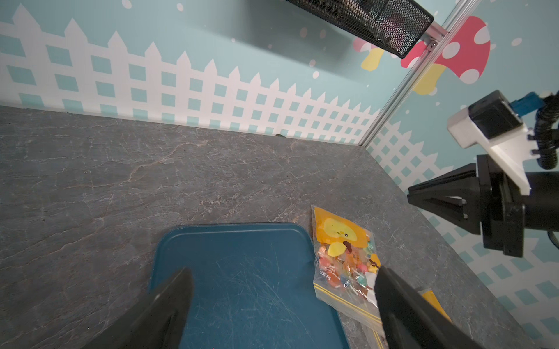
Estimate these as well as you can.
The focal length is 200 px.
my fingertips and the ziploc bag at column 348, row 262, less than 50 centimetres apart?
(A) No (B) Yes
(B)
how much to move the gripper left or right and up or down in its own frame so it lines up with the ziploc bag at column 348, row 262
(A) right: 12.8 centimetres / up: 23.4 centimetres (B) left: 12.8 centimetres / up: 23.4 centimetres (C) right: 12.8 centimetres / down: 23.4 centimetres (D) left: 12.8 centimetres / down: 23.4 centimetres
(C)
